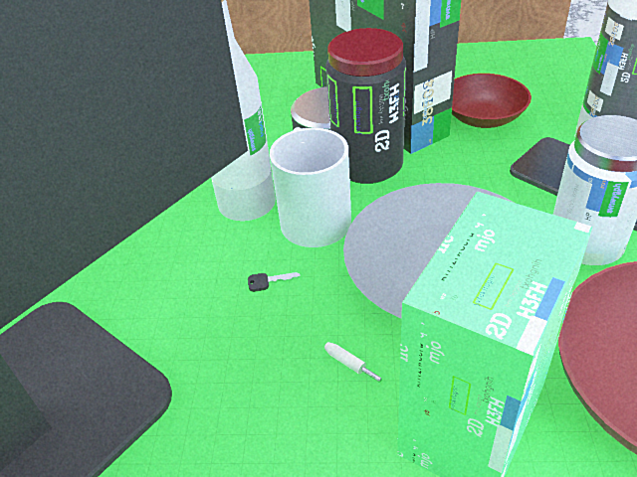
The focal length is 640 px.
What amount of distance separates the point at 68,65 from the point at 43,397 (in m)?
0.256

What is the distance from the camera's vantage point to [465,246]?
0.358 metres

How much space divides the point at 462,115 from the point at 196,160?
32.2cm

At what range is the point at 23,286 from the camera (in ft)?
1.418

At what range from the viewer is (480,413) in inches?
14.10

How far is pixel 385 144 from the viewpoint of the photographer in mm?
628

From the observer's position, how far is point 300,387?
492 millimetres

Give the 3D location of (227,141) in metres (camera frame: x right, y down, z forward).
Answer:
(-0.077, -0.082, 0.535)

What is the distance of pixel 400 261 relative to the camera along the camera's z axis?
0.575 meters

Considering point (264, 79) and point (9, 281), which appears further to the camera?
point (264, 79)

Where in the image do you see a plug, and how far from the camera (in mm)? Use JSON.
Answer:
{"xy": [349, 360], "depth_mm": 495}

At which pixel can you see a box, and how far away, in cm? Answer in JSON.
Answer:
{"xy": [484, 335], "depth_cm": 31.4}

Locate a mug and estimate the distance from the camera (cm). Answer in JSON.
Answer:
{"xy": [312, 194], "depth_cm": 55.7}

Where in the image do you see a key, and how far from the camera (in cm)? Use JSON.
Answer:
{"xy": [264, 280], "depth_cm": 57.0}

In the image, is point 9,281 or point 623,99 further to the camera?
point 623,99

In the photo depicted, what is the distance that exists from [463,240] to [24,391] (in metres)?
0.310

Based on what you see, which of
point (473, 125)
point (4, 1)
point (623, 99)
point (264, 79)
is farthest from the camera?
point (264, 79)

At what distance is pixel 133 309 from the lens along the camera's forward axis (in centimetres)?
56.2

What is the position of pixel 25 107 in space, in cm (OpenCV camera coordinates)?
(-17.6, -7.9, 38.2)

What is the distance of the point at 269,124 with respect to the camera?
0.759 m

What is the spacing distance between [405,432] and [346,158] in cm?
24.6
